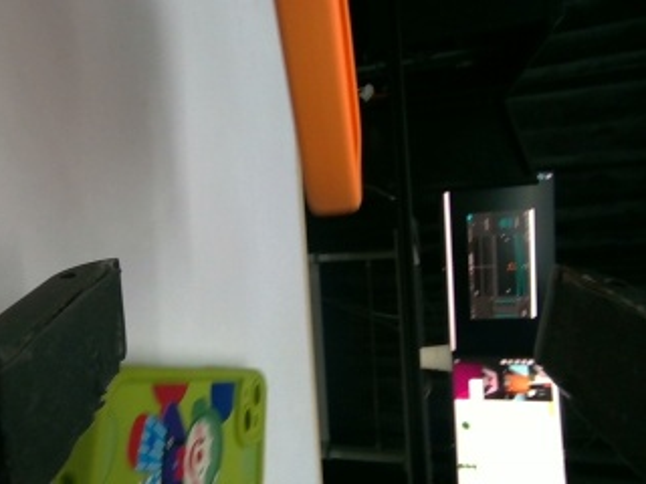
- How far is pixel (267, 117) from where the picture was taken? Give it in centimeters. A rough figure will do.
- Somewhere near 33 centimeters.
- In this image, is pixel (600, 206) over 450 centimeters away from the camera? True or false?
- False
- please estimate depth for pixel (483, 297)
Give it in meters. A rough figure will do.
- 1.59 meters, roughly.
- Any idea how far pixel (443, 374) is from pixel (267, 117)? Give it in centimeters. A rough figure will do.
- Roughly 145 centimeters in a straight line.
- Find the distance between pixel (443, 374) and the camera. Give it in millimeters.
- 1582 millimeters, roughly.
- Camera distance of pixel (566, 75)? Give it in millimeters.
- Estimated at 1954 millimeters.
